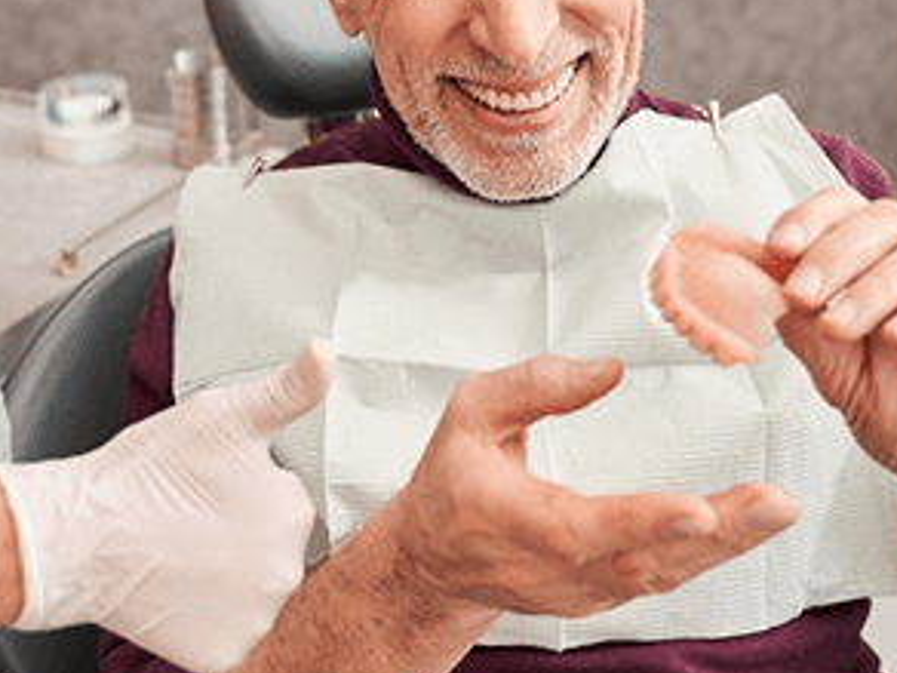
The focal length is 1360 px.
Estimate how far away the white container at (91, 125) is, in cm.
269.7
